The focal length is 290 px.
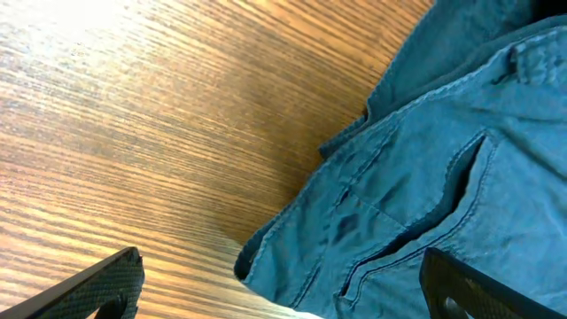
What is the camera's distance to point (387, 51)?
5.89 inches

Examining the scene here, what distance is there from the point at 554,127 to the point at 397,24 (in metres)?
0.141

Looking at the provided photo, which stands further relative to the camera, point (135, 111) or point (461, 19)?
point (461, 19)

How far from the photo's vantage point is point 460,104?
0.567 ft

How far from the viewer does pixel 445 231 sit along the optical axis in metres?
0.201

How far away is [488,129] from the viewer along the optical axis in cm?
18.5

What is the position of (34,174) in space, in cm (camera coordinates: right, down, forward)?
(-11.4, 0.6, 13.0)

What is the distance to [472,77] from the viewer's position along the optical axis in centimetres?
16.8

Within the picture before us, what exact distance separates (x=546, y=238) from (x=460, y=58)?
0.594 ft

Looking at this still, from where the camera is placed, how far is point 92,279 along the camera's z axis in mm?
71

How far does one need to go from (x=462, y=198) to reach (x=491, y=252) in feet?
0.216

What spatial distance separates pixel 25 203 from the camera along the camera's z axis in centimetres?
13.3

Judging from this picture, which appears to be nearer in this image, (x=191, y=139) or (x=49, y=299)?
(x=49, y=299)

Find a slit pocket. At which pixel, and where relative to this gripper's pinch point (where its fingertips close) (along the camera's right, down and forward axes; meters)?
[465, 181], offset (0.124, -0.019, 0.098)

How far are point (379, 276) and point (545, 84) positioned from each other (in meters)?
0.161

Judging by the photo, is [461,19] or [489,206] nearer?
[461,19]

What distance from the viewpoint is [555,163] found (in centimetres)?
20.4

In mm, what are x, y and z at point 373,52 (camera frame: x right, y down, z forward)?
(46, -56, 148)
